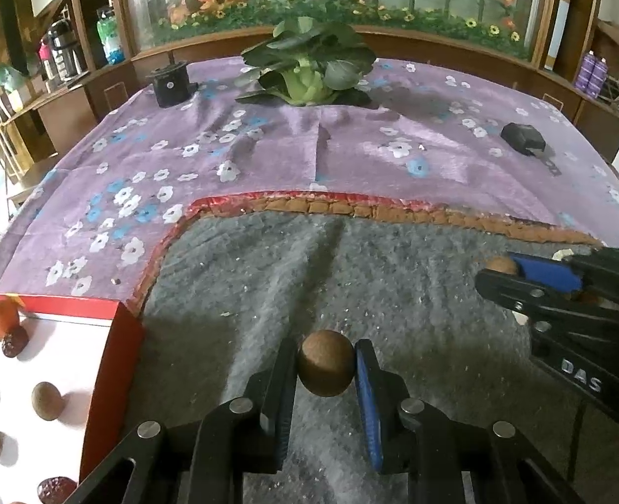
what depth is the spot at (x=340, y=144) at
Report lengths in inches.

11.4 inches

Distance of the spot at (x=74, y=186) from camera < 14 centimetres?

no

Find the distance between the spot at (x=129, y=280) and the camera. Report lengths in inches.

7.7 inches

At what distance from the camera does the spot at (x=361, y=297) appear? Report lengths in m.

0.175 metres

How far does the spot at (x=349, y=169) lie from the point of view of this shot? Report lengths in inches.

10.3 inches

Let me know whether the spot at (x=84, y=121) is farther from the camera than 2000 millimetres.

no

